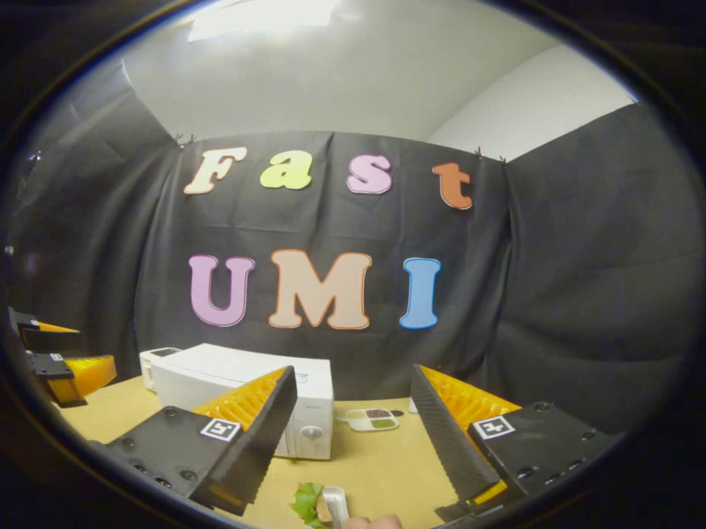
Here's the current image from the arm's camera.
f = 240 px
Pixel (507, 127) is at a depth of 1.053 metres.
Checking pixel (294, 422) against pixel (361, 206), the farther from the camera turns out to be pixel (361, 206).
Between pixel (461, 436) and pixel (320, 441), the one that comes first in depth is pixel (461, 436).
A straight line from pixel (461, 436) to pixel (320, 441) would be 0.474 metres long.
